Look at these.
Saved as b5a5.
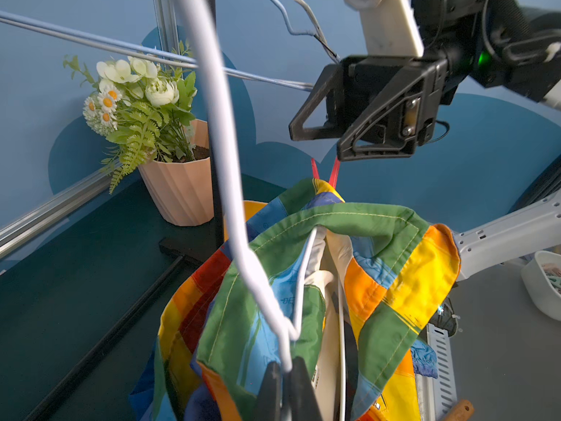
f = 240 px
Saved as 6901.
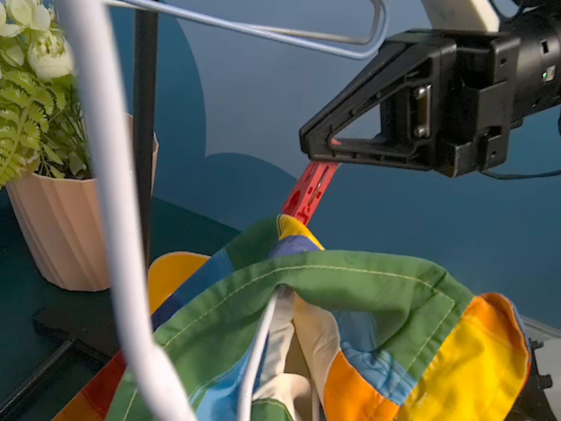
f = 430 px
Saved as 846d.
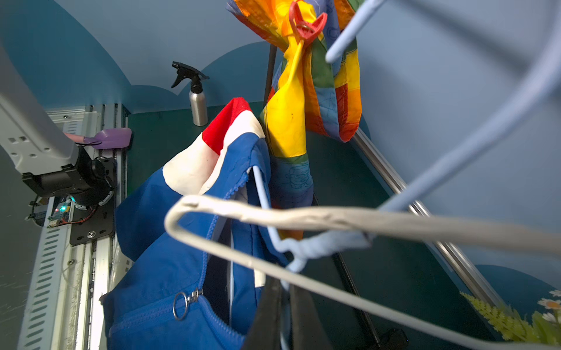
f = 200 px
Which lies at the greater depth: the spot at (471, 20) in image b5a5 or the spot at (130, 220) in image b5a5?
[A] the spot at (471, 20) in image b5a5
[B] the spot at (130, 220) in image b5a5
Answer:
[B] the spot at (130, 220) in image b5a5
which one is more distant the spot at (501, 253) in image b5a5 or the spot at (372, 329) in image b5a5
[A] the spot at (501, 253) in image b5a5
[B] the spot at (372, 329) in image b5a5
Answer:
[A] the spot at (501, 253) in image b5a5
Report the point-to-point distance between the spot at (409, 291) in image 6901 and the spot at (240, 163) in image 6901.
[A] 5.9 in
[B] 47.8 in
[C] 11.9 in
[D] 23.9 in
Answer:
[D] 23.9 in
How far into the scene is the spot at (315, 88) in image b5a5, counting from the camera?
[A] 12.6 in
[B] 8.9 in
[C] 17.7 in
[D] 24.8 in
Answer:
[B] 8.9 in
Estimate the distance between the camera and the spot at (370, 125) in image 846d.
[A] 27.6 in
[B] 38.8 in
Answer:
[A] 27.6 in
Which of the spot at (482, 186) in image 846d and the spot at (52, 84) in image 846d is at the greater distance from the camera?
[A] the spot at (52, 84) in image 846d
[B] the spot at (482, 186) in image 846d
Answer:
[A] the spot at (52, 84) in image 846d
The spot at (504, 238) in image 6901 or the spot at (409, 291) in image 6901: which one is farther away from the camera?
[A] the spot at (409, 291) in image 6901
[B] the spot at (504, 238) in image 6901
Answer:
[B] the spot at (504, 238) in image 6901
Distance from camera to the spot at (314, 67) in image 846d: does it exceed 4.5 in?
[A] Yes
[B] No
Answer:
[A] Yes
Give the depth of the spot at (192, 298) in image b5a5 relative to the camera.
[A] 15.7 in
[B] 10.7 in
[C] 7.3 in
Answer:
[B] 10.7 in
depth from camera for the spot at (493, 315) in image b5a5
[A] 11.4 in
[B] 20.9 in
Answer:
[B] 20.9 in
